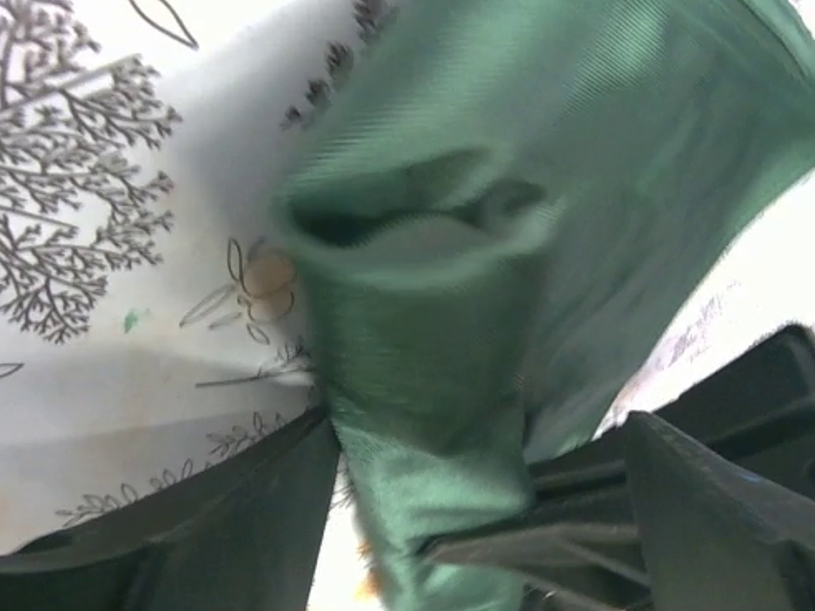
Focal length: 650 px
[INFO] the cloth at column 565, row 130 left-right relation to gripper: right
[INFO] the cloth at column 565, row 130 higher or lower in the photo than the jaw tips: higher
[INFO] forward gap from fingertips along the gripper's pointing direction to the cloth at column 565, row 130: 1 in
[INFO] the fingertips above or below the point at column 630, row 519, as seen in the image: above
